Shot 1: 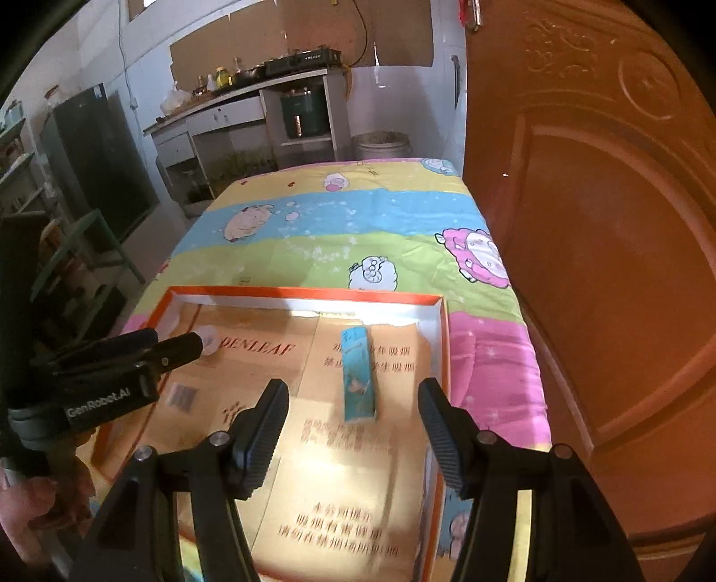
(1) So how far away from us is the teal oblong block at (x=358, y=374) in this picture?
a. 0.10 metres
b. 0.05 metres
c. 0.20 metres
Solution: c
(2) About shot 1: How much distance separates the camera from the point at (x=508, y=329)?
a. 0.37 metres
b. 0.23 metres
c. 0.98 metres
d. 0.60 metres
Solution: b
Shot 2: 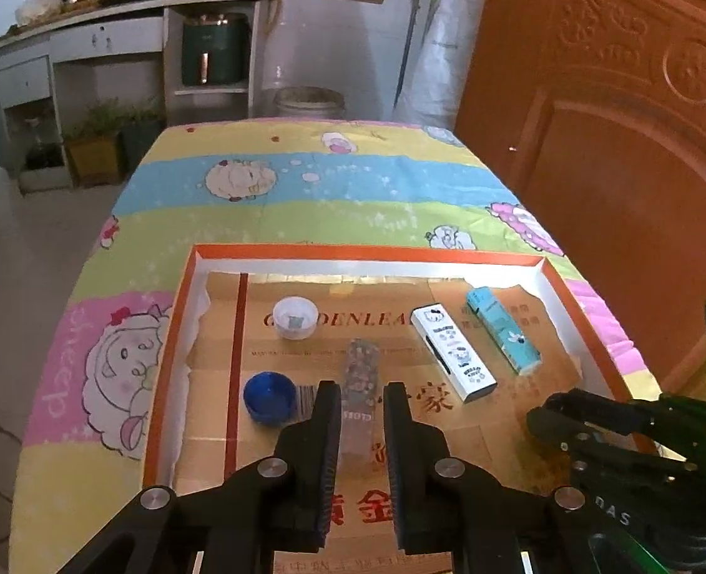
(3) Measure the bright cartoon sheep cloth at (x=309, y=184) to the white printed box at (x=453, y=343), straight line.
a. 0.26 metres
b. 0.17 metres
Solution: a
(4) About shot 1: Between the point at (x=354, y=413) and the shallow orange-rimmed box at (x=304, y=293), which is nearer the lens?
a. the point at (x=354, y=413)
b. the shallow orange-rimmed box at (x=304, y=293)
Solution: a
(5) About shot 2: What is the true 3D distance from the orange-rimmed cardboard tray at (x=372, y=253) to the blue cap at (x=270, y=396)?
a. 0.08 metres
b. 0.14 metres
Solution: b
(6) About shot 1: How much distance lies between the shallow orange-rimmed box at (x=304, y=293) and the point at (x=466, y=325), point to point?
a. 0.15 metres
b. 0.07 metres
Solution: a
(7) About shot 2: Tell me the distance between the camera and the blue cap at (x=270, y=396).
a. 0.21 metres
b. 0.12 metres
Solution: a
